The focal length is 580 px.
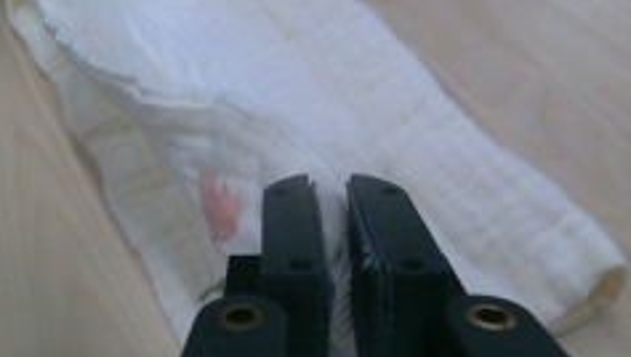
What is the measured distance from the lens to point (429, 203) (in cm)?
18.5

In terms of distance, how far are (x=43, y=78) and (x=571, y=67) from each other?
0.22m

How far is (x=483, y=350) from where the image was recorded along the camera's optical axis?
0.210ft

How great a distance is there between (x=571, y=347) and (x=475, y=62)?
0.12m

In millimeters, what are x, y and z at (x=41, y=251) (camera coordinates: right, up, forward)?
(-98, -26, 200)

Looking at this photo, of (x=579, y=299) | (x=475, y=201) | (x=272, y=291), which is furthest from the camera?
(x=475, y=201)

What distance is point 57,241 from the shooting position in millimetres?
203

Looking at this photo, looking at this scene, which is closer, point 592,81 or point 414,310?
point 414,310

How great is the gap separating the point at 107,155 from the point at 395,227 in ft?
0.53

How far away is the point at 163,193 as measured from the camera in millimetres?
203

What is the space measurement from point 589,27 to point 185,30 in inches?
6.44

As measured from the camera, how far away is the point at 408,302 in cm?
7.6

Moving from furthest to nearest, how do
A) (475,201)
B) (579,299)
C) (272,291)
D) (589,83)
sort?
(589,83) > (475,201) > (579,299) > (272,291)

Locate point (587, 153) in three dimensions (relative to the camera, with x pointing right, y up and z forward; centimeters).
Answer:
(9.1, 0.8, 19.9)

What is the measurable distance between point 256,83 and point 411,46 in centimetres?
6.6

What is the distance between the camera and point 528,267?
16.5 centimetres

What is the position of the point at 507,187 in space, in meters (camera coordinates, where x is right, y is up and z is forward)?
(0.059, -0.003, 0.182)

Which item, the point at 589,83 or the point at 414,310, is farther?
the point at 589,83

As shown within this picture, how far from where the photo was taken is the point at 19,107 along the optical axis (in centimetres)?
24.7

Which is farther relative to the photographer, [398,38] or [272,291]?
[398,38]

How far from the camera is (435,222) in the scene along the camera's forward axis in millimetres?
182

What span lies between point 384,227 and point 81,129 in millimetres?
182

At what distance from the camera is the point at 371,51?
21.8 centimetres
